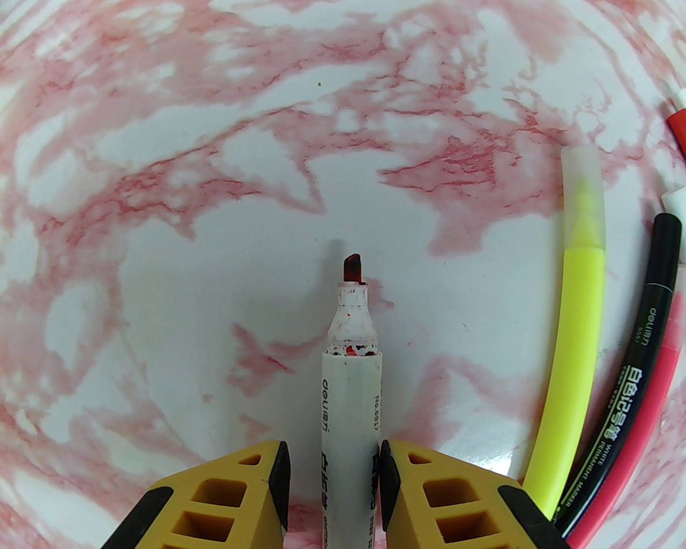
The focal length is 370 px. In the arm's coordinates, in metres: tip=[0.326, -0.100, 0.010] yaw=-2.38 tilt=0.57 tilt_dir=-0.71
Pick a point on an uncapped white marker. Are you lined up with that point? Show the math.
Uncapped white marker: pixel (351, 407)
Going straight down, the gripper lands at: (313, 443)
Gap right in the picture ≈ 0.010 m
Gap up in the picture ≈ 0.013 m
Picture right, in the arm's axes = (cos(yaw), sin(yaw)) = (cos(-2.38), sin(-2.38)) = (-0.724, -0.690)
Picture up, in the arm's axes = (-sin(yaw), cos(yaw)) = (0.690, -0.724)
Move = gap right × picture right + gap up × picture up = 0.010 × (-0.724, -0.690) + 0.013 × (0.690, -0.724) = (0.002, -0.016) m
New position = tip + move = (0.326, -0.100) + (0.002, -0.016) = (0.328, -0.116) m
Length of the move = √(0.002² + (-0.016)²) = 0.016 m
Lined up (within 0.02 m)? 0.016 < 0.02, so yes
